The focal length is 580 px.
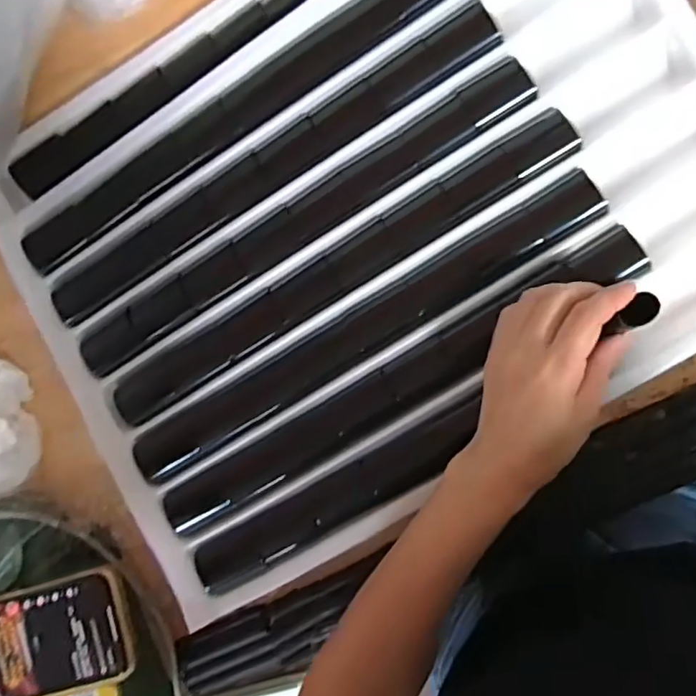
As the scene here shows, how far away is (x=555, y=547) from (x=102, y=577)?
0.309 metres

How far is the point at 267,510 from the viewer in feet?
1.423

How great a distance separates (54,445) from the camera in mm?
514

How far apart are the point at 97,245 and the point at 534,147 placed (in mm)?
329

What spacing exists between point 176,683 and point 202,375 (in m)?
0.235

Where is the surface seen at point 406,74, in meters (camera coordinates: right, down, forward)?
(0.042, -0.186, 0.387)

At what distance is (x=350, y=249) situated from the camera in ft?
1.318

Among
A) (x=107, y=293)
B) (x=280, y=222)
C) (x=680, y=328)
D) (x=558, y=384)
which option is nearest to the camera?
(x=558, y=384)

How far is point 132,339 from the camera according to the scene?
45.7cm

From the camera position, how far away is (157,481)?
0.452 metres

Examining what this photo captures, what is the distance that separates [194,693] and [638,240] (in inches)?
18.11

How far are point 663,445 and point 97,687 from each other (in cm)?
43.1

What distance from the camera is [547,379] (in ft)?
0.965

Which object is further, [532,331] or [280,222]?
[280,222]

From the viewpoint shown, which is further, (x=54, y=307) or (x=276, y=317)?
(x=54, y=307)

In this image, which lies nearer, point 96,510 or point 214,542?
point 214,542

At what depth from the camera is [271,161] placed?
418 millimetres

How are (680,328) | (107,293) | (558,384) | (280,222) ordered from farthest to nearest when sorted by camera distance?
(107,293), (280,222), (680,328), (558,384)

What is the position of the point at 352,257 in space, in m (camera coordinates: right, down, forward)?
(0.006, -0.062, 0.400)

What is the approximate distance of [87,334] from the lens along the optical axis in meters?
0.467

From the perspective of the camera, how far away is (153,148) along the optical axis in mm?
453

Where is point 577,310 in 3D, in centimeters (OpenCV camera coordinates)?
(12.7, -2.1, 30.1)

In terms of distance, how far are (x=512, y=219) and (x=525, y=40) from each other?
0.118 metres
